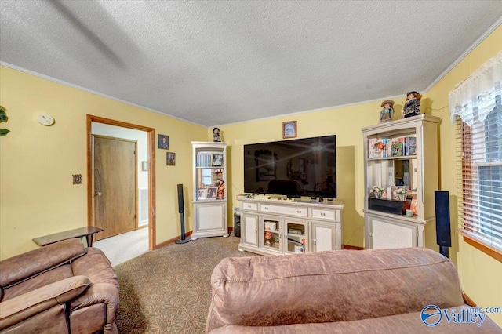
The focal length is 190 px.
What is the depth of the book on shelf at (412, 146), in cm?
215.0
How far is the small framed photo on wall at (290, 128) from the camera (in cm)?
341.8
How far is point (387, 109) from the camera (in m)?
2.38
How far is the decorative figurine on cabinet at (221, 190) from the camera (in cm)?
376.2
